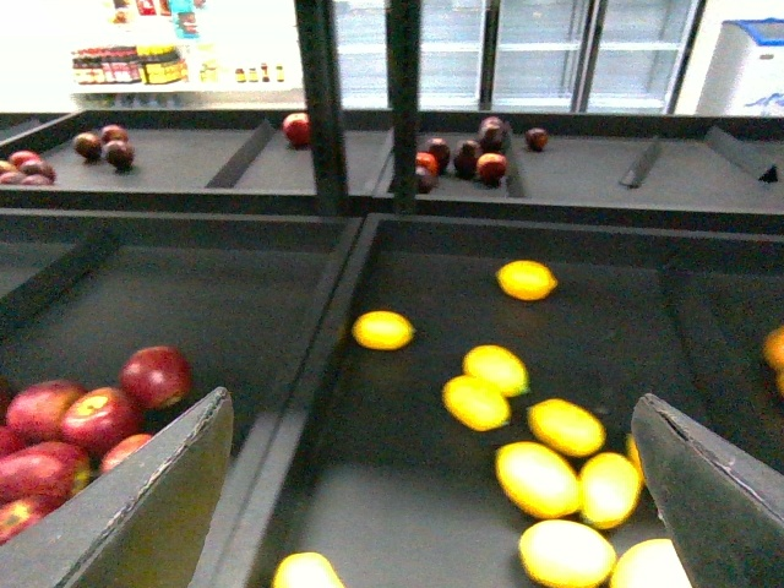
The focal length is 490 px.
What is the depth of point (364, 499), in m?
0.53
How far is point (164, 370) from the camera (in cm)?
61.6
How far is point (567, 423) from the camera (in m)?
0.54
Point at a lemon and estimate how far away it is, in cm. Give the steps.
Location: (382, 328)
Endpoints: (383, 310), (383, 350)
Apparent span = 350 - 310 = 40 px
Actual span ≈ 6.2 cm
Distance = focal length × actual span / apparent span = 490 × 6.2 / 40 = 76.0 cm
